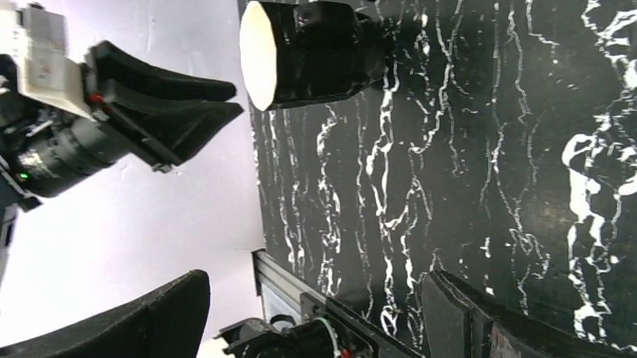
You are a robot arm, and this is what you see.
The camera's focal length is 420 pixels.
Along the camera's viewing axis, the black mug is 321 mm out.
